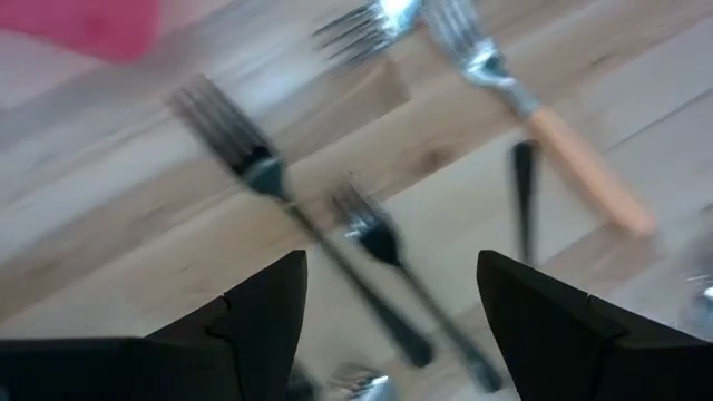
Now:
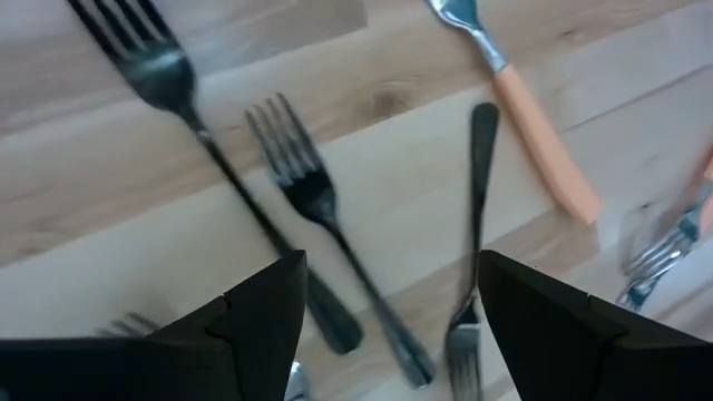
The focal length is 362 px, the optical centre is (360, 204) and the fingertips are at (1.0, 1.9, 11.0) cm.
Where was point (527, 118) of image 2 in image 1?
[562, 147]
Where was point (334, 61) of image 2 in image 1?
[386, 133]
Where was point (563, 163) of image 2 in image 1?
[606, 182]
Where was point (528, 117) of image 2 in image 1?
[563, 146]
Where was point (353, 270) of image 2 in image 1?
[420, 297]
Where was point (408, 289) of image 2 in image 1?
[473, 308]
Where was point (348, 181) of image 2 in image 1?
[411, 226]
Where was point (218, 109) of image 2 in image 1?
[304, 187]
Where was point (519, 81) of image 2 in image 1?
[554, 114]
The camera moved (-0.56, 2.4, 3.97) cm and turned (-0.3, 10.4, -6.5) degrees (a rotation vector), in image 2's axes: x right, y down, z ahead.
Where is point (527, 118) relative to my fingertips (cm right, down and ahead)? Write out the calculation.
In image 1: (562, 147)
Lens distortion: small
Without the rotation = (562, 147) rotated by (0.3, -10.4, 6.5) degrees = (488, 168)
Parallax in y = 168 - 118 = 50 px
Pixels from centre = 168 - 204 = -36 px
Depth = (focal length * move down - pixels from centre * move ahead) / parallax = (362 * 2.4 - (-36) * 3.97) / 50 = (868.8 - (-142.92)) / 50 = 1011.72 / 50 = 20.2 cm
Right of the camera = (x - centre x) * depth / focal length = (527 - 360) * 20.2 / 362 = 9.3 cm
Down from the camera = (y - centre y) * depth / focal length = (118 - 204) * 20.2 / 362 = -4.8 cm
From the fingertips = (right, down, depth) - fingertips = (9.3, -4.8, 20.2) - (1.0, 1.9, 11.0) = (8.3, -6.7, 9.2) cm
Between the fingers? no
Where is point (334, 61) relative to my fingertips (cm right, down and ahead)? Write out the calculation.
In image 1: (386, 133)
Lens distortion: small
Without the rotation = (386, 133) rotated by (0.3, -10.4, 6.5) degrees = (328, 131)
Parallax in y = 131 - 61 = 70 px
Pixels from centre = 131 - 204 = -73 px
Depth = (focal length * move down - pixels from centre * move ahead) / parallax = (362 * 2.4 - (-73) * 3.97) / 70 = (868.8 - (-289.81)) / 70 = 1158.61 / 70 = 16.6 cm
Right of the camera = (x - centre x) * depth / focal length = (334 - 360) * 16.6 / 362 = -1.2 cm
Down from the camera = (y - centre y) * depth / focal length = (61 - 204) * 16.6 / 362 = -6.6 cm
From the fingertips = (right, down, depth) - fingertips = (-1.2, -6.6, 16.6) - (1.0, 1.9, 11.0) = (-2.2, -8.5, 5.6) cm
Between the fingers? no
